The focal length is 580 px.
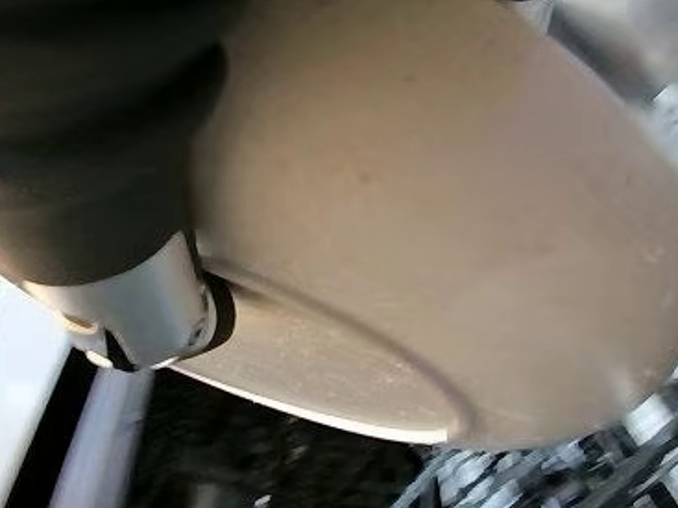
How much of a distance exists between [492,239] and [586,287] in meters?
0.02

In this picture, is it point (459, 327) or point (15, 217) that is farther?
point (459, 327)

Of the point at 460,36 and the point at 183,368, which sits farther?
the point at 183,368

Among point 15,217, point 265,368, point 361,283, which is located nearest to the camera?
point 15,217

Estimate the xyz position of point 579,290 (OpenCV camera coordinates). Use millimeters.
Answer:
(39, 6, 98)

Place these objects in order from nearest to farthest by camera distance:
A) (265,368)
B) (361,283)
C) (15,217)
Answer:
(15,217), (361,283), (265,368)

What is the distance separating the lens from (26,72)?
0.05 m

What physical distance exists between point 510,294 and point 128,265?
6.0cm

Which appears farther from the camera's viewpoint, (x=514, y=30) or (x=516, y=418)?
(x=516, y=418)

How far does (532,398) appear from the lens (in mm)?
114

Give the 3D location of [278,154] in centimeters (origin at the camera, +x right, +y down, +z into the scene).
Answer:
(-0.8, -1.4, 8.0)

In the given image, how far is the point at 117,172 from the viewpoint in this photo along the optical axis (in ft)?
0.20

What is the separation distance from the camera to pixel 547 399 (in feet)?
0.38

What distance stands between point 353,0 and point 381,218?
0.03 metres

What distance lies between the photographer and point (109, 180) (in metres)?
0.06

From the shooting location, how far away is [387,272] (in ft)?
0.29

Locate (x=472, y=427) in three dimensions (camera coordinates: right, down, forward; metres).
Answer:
(0.028, 0.036, 0.123)

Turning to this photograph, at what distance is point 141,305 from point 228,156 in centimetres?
2.6

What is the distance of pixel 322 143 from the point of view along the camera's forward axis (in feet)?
0.26

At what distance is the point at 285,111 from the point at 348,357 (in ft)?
0.24

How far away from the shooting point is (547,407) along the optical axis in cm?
11.7

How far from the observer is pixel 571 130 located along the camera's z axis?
8.4cm

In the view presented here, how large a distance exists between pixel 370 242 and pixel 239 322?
0.06m
